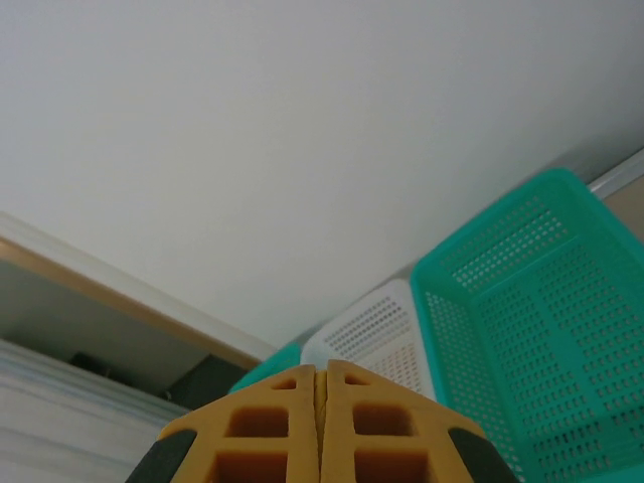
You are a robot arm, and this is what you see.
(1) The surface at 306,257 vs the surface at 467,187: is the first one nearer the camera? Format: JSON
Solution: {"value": false}
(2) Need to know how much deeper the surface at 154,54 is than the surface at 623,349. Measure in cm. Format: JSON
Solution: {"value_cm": 8.6}
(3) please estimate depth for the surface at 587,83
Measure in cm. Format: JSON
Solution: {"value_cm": 53.5}
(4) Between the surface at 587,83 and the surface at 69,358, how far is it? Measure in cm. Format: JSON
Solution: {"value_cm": 411.0}
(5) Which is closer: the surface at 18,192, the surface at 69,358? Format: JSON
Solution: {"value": "surface at 18,192"}
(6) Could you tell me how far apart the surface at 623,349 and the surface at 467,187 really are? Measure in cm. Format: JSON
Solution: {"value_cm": 30.5}
